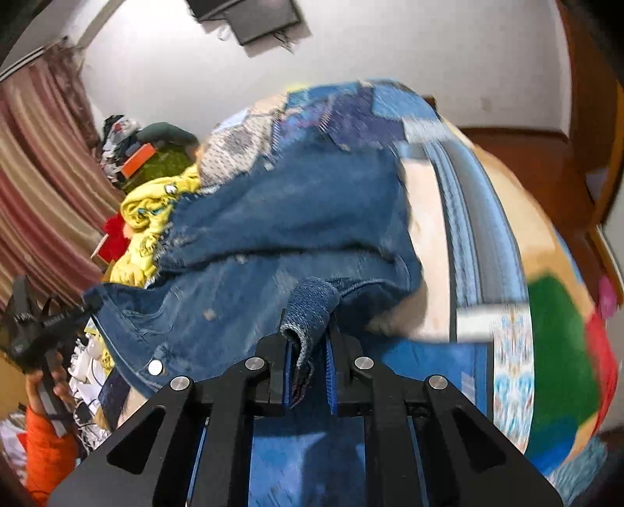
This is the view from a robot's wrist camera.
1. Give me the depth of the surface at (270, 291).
27.1 cm.
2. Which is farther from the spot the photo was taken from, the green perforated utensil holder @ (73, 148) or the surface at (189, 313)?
I'd need a view that shows the green perforated utensil holder, and this one doesn't.
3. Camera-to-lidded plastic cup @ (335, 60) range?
I don't see the lidded plastic cup anywhere in the frame.
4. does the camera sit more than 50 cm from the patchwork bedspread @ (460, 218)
Nope.
